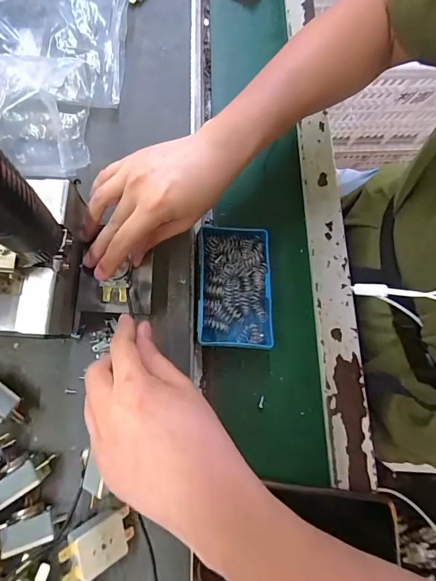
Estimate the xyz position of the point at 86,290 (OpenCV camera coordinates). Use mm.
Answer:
(-119, -3, 330)

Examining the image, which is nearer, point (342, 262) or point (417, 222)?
point (417, 222)

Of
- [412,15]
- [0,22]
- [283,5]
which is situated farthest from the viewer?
[283,5]

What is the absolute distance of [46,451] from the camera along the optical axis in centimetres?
33.8

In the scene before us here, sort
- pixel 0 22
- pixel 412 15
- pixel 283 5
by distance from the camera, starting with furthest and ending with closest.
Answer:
pixel 283 5
pixel 0 22
pixel 412 15

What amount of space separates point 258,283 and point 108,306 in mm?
147

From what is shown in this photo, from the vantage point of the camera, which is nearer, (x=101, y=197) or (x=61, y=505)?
(x=101, y=197)

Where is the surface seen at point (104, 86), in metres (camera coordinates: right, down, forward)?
(-0.131, -0.235, 0.382)

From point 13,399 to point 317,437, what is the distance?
0.275m

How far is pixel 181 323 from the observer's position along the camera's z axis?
1.210 feet

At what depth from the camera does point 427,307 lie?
0.368m

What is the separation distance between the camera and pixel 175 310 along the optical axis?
0.367 metres

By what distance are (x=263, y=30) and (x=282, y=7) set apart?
0.139 ft

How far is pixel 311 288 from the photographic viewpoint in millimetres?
424

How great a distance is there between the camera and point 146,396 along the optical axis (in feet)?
0.826

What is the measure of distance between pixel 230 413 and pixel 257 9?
19.40 inches

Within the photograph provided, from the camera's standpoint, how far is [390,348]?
42.9 cm

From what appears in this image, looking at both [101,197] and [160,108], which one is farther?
[160,108]

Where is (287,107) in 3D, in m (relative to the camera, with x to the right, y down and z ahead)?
(0.059, -0.163, 0.322)

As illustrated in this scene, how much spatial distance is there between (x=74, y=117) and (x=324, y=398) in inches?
14.82

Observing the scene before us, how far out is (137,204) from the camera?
11.24 inches

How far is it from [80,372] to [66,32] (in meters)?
0.342

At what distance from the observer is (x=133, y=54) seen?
0.383 meters
